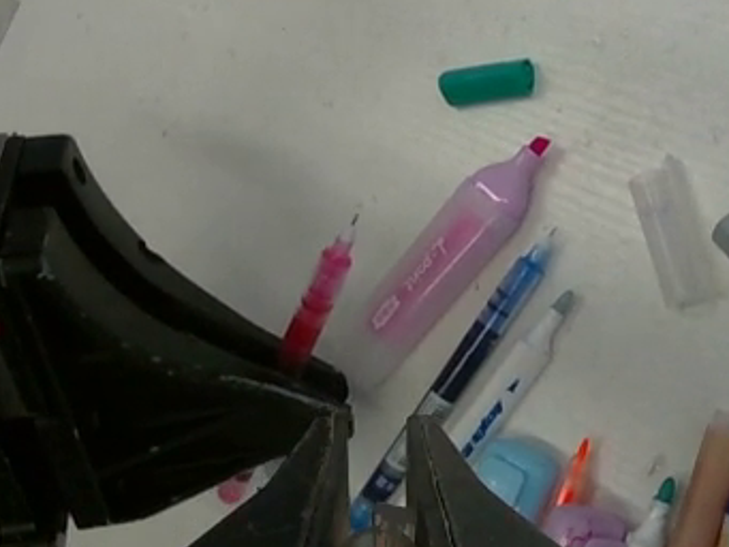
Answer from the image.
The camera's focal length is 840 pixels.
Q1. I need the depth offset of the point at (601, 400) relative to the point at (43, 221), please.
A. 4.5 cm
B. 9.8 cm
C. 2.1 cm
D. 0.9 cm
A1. A. 4.5 cm

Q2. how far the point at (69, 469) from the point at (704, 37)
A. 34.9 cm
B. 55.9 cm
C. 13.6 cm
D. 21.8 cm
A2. D. 21.8 cm

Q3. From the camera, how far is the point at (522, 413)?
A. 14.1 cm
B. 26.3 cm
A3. B. 26.3 cm

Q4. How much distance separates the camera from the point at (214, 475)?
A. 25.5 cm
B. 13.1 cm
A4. A. 25.5 cm

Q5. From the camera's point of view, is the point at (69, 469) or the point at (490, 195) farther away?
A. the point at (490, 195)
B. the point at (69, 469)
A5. A. the point at (490, 195)

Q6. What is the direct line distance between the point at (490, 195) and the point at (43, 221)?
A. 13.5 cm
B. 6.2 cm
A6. A. 13.5 cm

